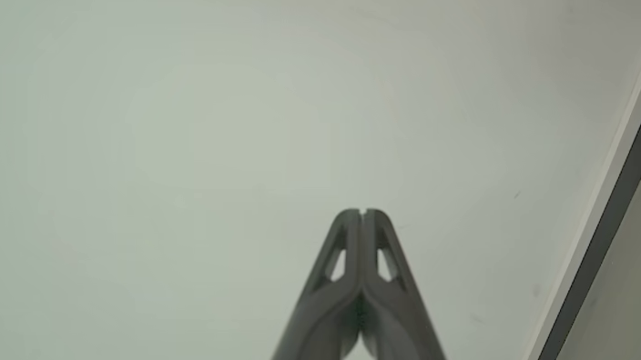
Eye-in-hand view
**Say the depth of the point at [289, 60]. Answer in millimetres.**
614

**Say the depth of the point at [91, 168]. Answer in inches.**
27.6

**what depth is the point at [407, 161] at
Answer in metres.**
0.677

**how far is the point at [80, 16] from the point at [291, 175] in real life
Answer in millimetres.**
341

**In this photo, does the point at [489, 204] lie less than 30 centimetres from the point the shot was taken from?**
No.

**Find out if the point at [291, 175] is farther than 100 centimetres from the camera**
No.

